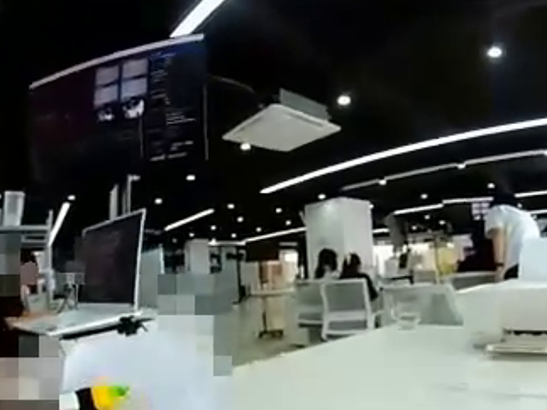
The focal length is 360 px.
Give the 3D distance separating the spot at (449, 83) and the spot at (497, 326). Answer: Approximately 3.19 m
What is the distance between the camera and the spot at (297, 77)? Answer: Approximately 3.32 m
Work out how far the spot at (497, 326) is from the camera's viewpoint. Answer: Approximately 0.67 m
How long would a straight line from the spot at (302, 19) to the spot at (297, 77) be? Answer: Approximately 0.80 m
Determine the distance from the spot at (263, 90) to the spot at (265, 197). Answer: Approximately 2.45 m
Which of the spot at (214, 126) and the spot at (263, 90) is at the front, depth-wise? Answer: The spot at (263, 90)
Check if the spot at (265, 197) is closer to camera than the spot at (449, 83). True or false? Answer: False
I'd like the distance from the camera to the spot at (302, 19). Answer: Approximately 2.55 m
